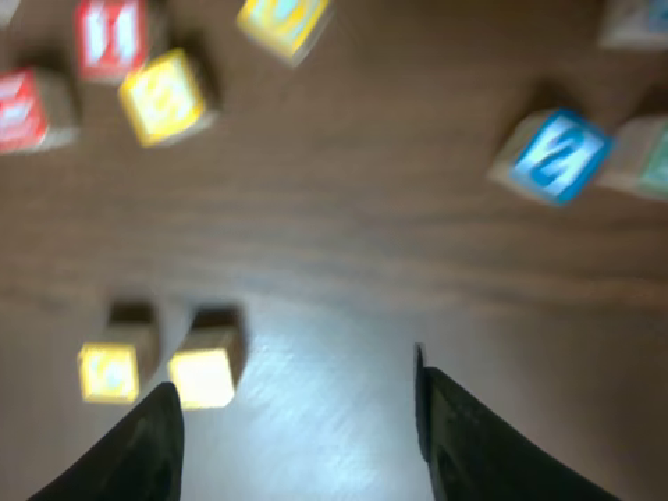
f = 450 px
[request] What offset, measured in the gripper's frame, separates the fingertips from the blue-lettered cube at (649, 25)? Measure in inches. Positive means left and up and forward.
[reply] [-5.8, 3.1, 5.2]
[request] What two moves in the plane at right angles to the fingers would put the TCP in line with the yellow cube at (160, 95)? Measure in inches. Use signs: + is left and up.
[reply] [2.3, 1.9]
